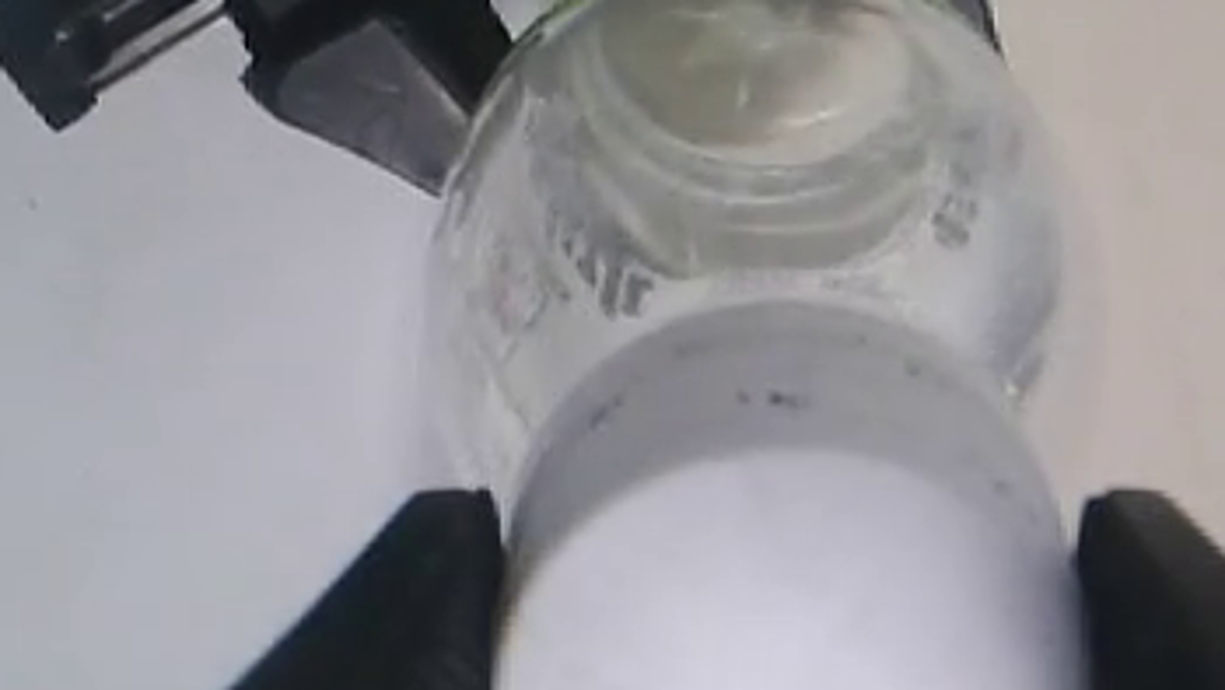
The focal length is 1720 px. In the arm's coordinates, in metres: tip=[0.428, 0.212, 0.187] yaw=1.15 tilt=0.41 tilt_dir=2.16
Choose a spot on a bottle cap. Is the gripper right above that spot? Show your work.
Bottle cap: pixel (785, 649)
Going straight down, the gripper lands at: (498, 298)
Error right in the picture ≈ -0.006 m (measured in the arm's xy plane; from this camera angle, the point appears right of the landing spot)
Error up in the picture ≈ 0.004 m
Picture right, in the arm's axes = (cos(yaw), sin(yaw)) = (cos(1.15), sin(1.15)) = (0.408, 0.913)
Picture up, in the arm's axes = (-sin(yaw), cos(yaw)) = (-0.913, 0.408)
Move = error right × picture right + error up × picture up = -0.006 × (0.408, 0.913) + 0.004 × (-0.913, 0.408) = (-0.006, -0.004) m
New position = tip + move = (0.428, 0.212) + (-0.006, -0.004) = (0.422, 0.208) m
Length of the move = √((-0.006)² + (-0.004)²) = 0.007 m
Lined up (within 0.02 m)? 0.007 < 0.02, so yes
